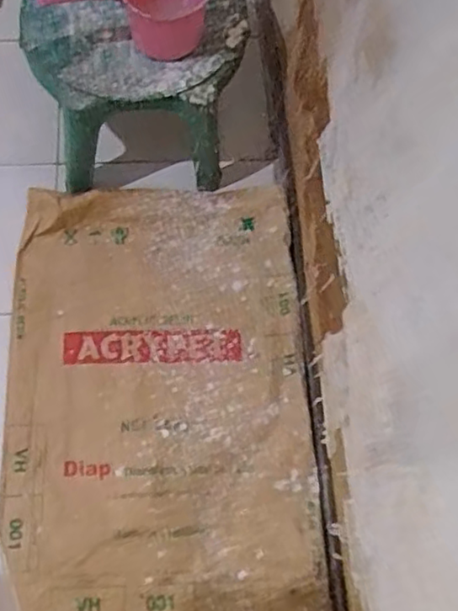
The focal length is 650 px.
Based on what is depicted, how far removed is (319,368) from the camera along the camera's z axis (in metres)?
1.07

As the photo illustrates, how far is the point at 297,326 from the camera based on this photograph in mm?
1142

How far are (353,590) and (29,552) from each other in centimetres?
47.5

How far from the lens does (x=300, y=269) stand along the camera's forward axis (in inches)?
44.59

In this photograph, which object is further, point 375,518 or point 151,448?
point 151,448

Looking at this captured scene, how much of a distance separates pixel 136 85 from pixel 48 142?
312mm

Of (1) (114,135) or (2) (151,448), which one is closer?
(2) (151,448)

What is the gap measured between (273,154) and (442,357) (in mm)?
696

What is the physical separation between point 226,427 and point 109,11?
702 millimetres

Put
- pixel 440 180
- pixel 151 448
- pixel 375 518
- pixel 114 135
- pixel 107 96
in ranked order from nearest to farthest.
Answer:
pixel 440 180 → pixel 375 518 → pixel 107 96 → pixel 151 448 → pixel 114 135

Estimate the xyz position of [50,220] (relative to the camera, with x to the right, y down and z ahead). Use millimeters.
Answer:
(-324, -153, 1144)

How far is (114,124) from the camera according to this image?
1143mm

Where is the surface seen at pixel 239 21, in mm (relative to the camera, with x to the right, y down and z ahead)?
(19, -461, 1008)

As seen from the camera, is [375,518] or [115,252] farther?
[115,252]

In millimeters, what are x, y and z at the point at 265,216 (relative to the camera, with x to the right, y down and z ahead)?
(67, -164, 1186)

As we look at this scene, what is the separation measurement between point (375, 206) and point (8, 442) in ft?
2.32

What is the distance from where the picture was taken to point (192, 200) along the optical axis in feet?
3.82

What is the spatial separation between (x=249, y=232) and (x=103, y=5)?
1.538 ft

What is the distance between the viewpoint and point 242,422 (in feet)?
3.58

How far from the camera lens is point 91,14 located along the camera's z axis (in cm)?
98.2

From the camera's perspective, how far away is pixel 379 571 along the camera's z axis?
84.6 cm

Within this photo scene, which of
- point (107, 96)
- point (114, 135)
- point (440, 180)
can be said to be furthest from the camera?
point (114, 135)

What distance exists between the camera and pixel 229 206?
3.864 feet
